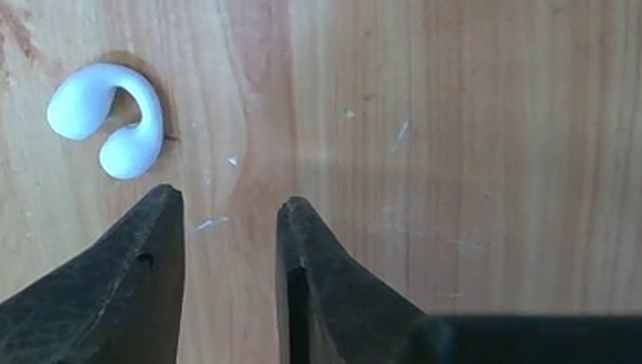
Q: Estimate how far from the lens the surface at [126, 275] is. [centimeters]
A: about 10.2 centimeters
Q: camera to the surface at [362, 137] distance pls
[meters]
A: about 0.172 meters
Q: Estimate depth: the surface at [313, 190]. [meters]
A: about 0.181 meters
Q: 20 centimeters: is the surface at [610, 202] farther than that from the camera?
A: no
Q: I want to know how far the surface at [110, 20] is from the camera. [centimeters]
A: about 17.3 centimeters
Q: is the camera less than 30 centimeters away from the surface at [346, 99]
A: yes
